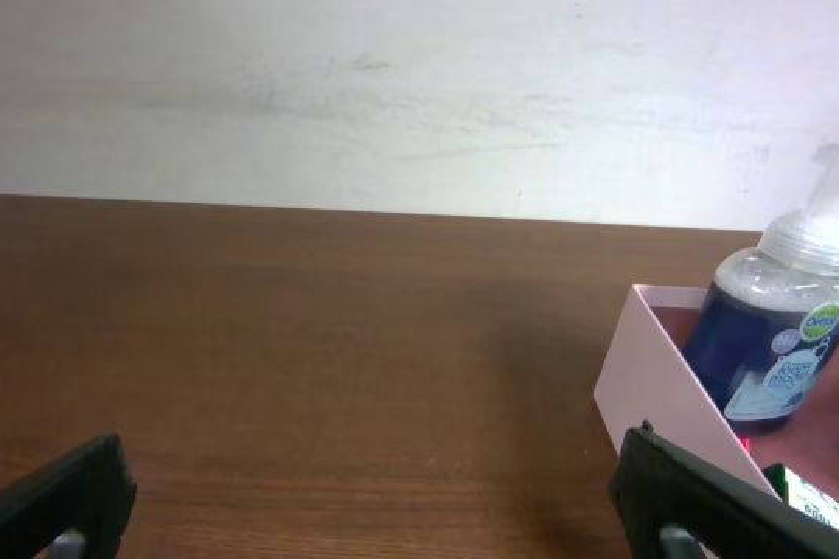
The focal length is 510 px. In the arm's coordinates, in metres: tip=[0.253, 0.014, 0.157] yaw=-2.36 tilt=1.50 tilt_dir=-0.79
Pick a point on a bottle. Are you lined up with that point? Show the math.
Bottle: pixel (788, 294)
Where the gripper would land, going straight down: below the image
Error right in the image ≈ 0.210 m
Error up in the image ≈ 0.151 m
Image right, in the arm's axes = (cos(yaw), sin(yaw)) = (cos(-2.36), sin(-2.36)) = (-0.710, -0.704)
Image up, in the arm's axes = (-sin(yaw), cos(yaw)) = (0.704, -0.710)
Move = error right × image right + error up × image up = 0.210 × (-0.710, -0.704) + 0.151 × (0.704, -0.710) = (-0.043, -0.255) m
New position = tip + move = (0.253, 0.014) + (-0.043, -0.255) = (0.210, -0.241) m
Distance to move = √((-0.043)² + (-0.255)²) = 0.259 m
Lined up (within 0.02 m)? 0.259 ≥ 0.02, so no
